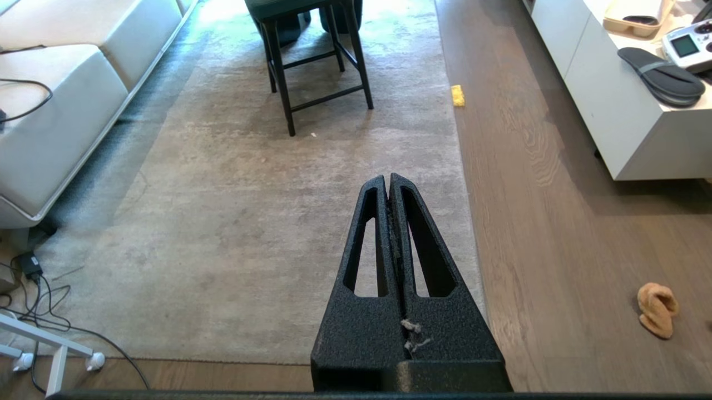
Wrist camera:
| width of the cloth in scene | 4 inches |
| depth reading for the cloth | 40 inches |
